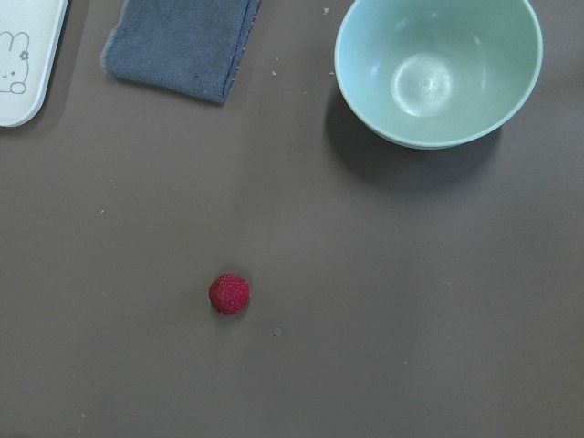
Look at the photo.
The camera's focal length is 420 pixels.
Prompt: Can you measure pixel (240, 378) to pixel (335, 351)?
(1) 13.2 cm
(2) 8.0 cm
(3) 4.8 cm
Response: (2) 8.0 cm

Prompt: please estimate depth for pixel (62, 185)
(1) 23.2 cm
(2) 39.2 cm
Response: (2) 39.2 cm

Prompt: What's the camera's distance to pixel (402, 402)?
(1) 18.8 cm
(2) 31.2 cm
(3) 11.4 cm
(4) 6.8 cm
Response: (2) 31.2 cm

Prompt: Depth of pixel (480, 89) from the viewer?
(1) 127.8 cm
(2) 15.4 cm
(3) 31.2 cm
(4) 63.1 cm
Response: (3) 31.2 cm

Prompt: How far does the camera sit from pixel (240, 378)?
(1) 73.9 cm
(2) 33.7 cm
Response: (2) 33.7 cm

